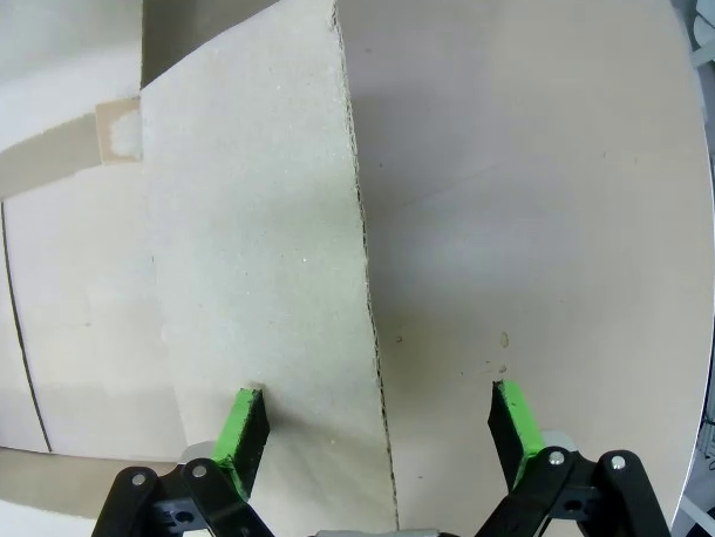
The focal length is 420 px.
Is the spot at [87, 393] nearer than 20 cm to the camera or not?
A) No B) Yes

A

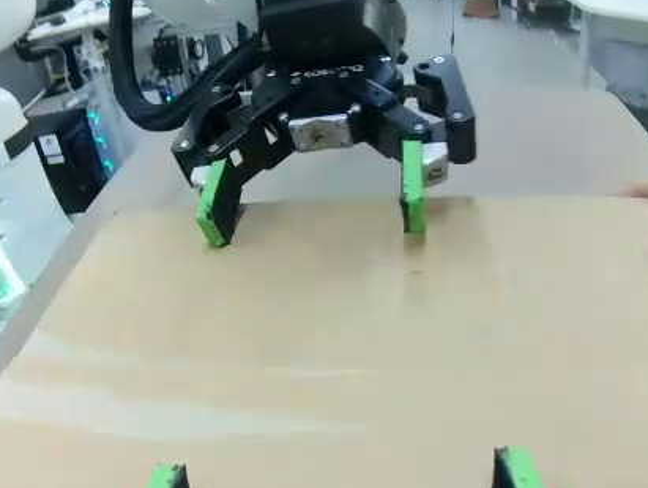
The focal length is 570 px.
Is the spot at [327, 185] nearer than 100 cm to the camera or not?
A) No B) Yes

B

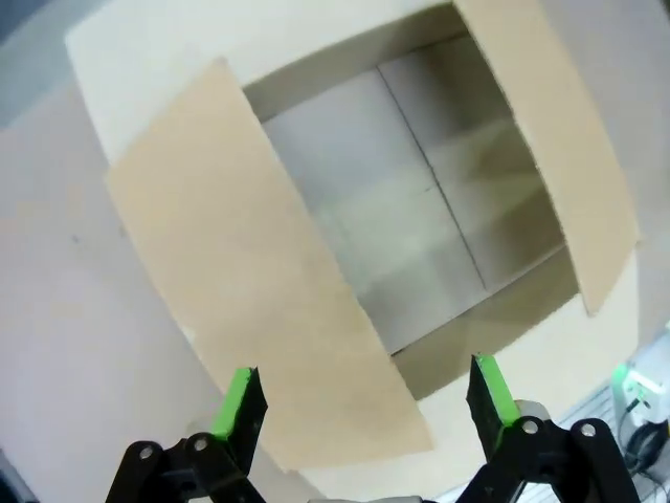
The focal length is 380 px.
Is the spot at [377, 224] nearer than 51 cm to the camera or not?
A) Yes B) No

A

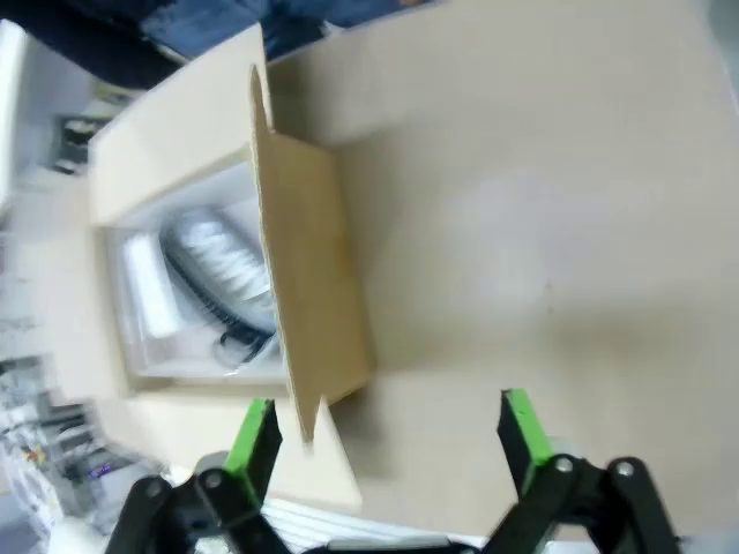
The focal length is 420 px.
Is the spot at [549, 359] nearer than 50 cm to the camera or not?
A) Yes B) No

A

